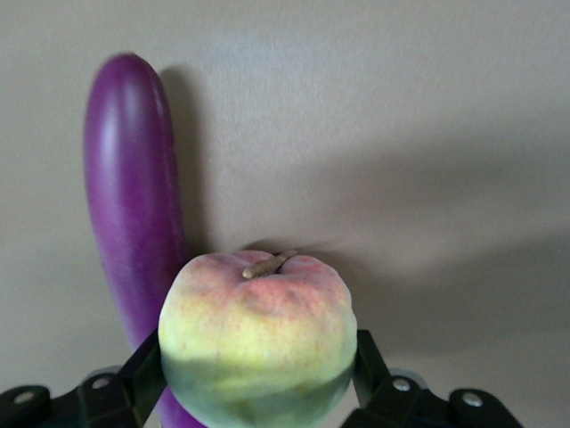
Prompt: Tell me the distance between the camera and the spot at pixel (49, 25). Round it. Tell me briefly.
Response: Approximately 18 cm.

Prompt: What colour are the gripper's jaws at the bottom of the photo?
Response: Black

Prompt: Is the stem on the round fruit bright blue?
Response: No, the stem is brown.

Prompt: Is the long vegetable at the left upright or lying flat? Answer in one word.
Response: Upright

